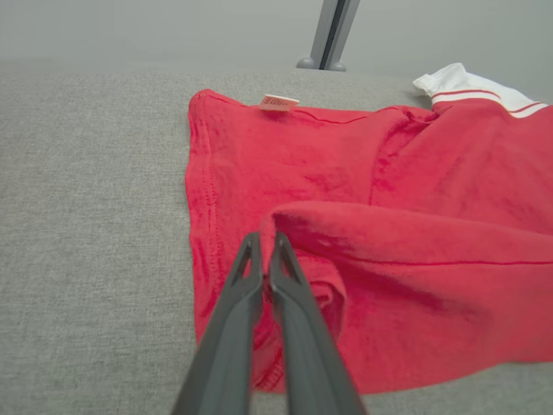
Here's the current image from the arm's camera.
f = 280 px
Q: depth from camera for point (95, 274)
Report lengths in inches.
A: approx. 5.7 inches
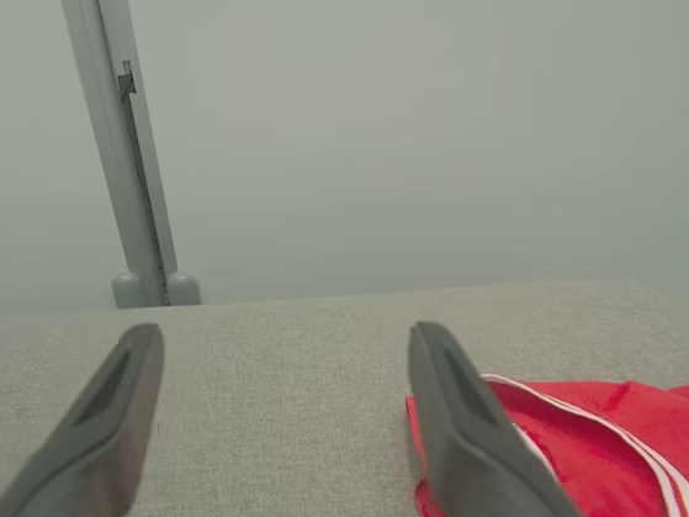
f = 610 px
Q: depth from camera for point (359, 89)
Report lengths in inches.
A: approx. 26.7 inches
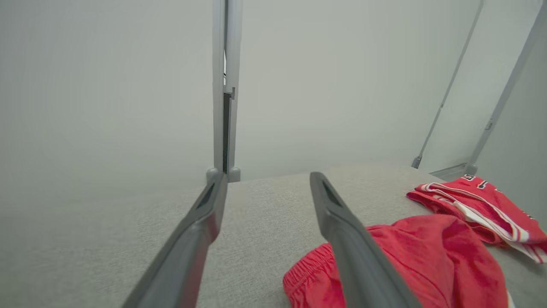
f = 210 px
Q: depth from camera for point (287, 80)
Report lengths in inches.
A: approx. 26.0 inches
